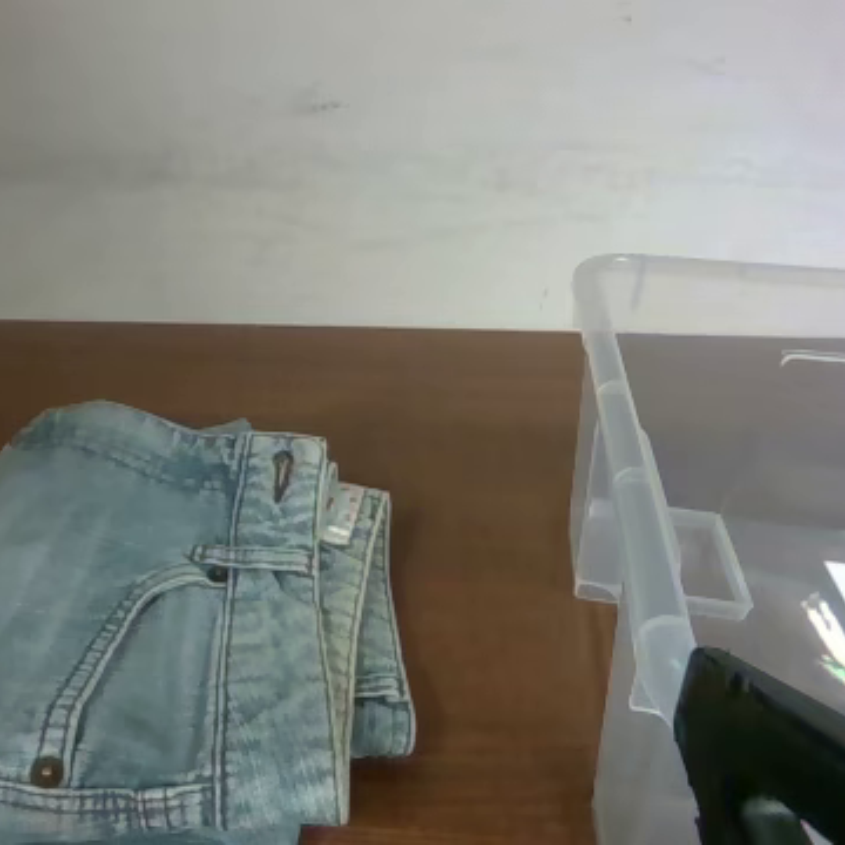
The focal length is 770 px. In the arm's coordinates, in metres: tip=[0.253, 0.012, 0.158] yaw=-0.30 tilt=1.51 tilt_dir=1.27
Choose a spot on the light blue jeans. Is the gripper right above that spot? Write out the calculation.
Light blue jeans: pixel (142, 623)
Where the gripper would land: below the picture
Error right in the picture ≈ -0.067 m
Error up in the picture ≈ 0.153 m
Picture right, in the arm's axes = (cos(yaw), sin(yaw)) = (cos(-0.30), sin(-0.30)) = (0.955, -0.296)
Picture up, in the arm's axes = (-sin(yaw), cos(yaw)) = (0.296, 0.955)
Move = error right · picture right + error up · picture up = -0.067 · (0.955, -0.296) + 0.153 · (0.296, 0.955) = (-0.019, 0.166) m
New position = tip + move = (0.253, 0.012) + (-0.019, 0.166) = (0.234, 0.178) m
Distance to move = √((-0.019)² + 0.166²) = 0.167 m
Lined up (within 0.02 m)? 0.167 ≥ 0.02, so no
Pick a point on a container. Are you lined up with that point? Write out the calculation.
Container: pixel (820, 465)
Where the gripper would land: below the picture
Error right in the picture ≈ 0.255 m
Error up in the picture ≈ 0.257 m
Picture right, in the arm's axes = (cos(yaw), sin(yaw)) = (cos(-0.30), sin(-0.30)) = (0.955, -0.296)
Picture up, in the arm's axes = (-sin(yaw), cos(yaw)) = (0.296, 0.955)
Move = error right · picture right + error up · picture up = 0.255 · (0.955, -0.296) + 0.257 · (0.296, 0.955) = (0.320, 0.170) m
New position = tip + move = (0.253, 0.012) + (0.320, 0.170) = (0.573, 0.182) m
Distance to move = √(0.320² + 0.170²) = 0.362 m
Lined up (within 0.02 m)? 0.362 ≥ 0.02, so no
